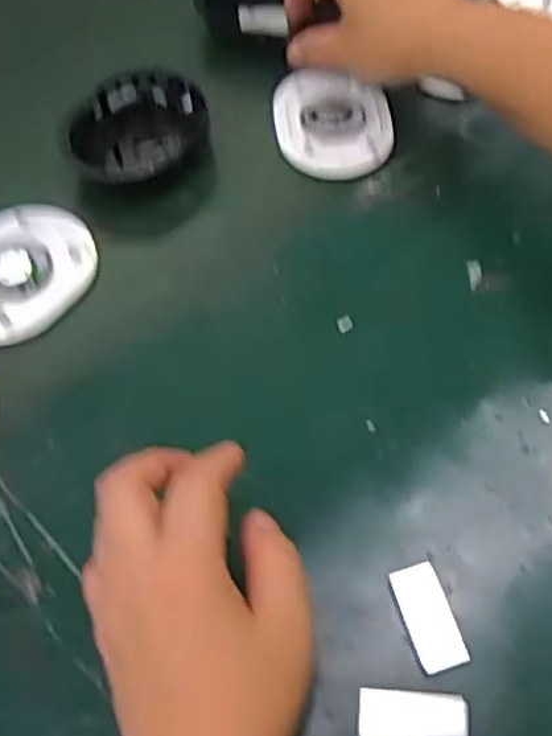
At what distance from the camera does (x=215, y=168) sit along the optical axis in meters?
0.480

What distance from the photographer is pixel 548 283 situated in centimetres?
42.0

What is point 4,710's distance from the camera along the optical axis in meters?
0.304

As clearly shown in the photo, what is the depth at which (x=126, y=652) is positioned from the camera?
0.254m

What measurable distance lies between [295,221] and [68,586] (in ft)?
0.783

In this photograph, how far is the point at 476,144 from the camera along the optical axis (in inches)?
18.35

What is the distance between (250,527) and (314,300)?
164mm

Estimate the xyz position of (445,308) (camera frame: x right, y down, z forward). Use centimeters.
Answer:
(9.1, -3.1, 41.2)

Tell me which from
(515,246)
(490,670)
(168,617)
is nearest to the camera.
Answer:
(168,617)

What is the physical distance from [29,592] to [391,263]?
25.0cm

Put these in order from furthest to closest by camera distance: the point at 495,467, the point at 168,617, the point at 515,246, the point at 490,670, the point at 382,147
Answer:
the point at 382,147
the point at 515,246
the point at 495,467
the point at 490,670
the point at 168,617

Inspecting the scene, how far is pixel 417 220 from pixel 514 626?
0.776 feet

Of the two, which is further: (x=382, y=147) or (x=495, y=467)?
(x=382, y=147)

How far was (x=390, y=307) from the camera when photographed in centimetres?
41.4

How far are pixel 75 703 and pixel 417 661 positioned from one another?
0.467ft

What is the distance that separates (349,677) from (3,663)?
144 millimetres

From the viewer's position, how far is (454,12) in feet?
1.377

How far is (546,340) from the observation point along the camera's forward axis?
1.312ft

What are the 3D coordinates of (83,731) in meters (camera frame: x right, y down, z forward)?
(-0.077, 0.146, 0.301)

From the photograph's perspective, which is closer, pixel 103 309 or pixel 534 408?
pixel 534 408

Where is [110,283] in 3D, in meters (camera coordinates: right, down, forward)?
(-0.090, -0.045, 0.444)

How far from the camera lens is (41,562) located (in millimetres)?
344

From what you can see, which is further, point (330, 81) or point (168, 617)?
point (330, 81)
